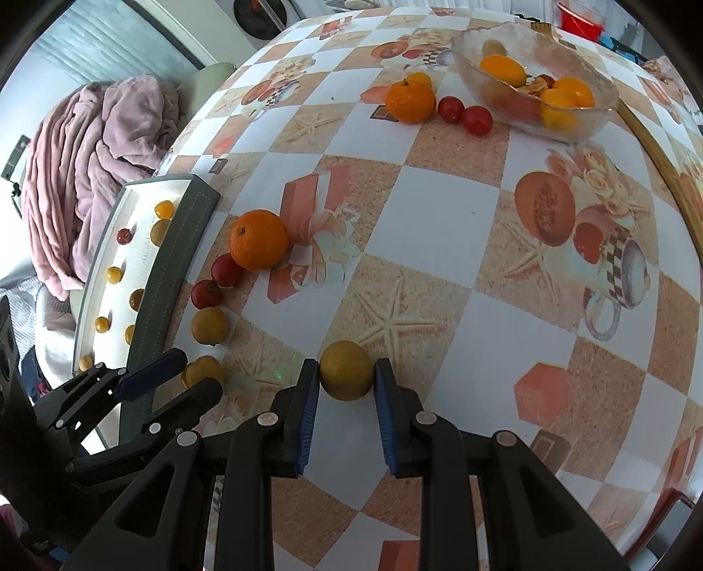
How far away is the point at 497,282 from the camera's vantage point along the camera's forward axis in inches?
4.76

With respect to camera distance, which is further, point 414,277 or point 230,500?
point 414,277

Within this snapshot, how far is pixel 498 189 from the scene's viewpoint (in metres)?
0.131

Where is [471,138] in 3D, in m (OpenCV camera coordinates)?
(0.086, -0.109, 0.144)

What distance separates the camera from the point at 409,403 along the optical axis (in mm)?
89

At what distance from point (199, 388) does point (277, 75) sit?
0.369m

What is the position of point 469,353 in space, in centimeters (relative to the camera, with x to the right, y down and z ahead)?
(6.0, 2.6, 11.9)

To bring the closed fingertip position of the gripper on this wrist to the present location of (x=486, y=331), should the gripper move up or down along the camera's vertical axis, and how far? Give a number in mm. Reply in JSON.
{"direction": "up", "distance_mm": 21}

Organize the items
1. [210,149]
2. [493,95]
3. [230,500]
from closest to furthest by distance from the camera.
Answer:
[230,500]
[493,95]
[210,149]

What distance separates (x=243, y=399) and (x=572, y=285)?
206 millimetres

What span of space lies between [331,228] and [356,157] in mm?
58

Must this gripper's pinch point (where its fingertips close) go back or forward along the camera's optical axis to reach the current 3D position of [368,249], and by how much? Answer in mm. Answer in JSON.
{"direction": "forward", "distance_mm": 22}

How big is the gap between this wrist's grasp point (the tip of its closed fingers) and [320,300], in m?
0.047

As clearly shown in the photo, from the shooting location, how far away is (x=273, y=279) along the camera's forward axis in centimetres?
17.0

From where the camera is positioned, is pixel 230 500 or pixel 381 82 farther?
pixel 381 82

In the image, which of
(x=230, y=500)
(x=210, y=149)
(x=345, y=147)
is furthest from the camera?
(x=210, y=149)

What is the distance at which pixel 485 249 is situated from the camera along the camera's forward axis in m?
0.127

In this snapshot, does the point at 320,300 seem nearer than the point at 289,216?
Yes

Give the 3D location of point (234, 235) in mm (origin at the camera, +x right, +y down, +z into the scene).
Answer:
(-67, -39, 151)

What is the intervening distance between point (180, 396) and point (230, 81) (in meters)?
0.454

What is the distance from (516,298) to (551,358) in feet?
0.118

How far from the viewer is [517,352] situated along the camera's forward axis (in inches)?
4.32

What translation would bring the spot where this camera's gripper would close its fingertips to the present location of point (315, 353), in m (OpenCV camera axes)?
(-0.017, -0.007, 0.018)

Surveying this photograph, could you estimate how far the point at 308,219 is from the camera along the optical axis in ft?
0.564

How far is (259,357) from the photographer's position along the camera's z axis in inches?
6.32

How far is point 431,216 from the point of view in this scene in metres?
0.142

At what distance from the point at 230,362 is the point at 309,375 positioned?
9.0 cm
